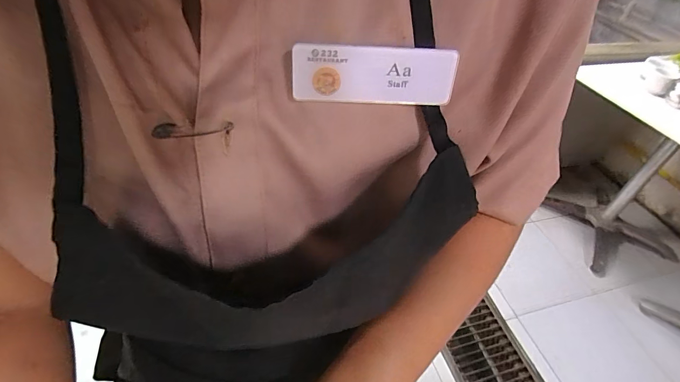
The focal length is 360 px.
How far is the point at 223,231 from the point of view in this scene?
0.589 ft

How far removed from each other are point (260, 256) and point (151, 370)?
0.224 meters

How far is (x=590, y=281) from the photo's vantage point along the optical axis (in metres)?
1.632

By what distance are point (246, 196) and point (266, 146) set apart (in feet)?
0.088

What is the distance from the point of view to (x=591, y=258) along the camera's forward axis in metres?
1.703

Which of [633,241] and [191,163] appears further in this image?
[633,241]

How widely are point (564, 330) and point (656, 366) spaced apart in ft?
1.066

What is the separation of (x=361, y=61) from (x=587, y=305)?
5.989 ft

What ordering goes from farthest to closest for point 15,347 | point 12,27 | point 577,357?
point 577,357
point 15,347
point 12,27

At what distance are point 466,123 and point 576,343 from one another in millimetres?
1612

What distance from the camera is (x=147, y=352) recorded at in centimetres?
30.8

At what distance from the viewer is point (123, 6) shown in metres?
0.154

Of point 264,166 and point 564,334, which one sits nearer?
point 264,166

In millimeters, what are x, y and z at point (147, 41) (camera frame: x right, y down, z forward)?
(-86, -67, 161)

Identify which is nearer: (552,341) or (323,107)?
(323,107)

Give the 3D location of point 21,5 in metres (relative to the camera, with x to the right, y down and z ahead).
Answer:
(-0.126, -0.074, 0.143)

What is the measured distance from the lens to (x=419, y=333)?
0.833 ft

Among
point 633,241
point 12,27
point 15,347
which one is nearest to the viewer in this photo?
point 12,27

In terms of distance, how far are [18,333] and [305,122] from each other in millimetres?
242

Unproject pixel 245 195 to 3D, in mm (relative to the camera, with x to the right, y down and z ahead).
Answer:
(-47, 2, 177)

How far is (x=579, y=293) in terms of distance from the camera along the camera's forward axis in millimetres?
1587

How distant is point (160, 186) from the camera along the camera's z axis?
0.542 feet

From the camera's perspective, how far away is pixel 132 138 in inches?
6.11
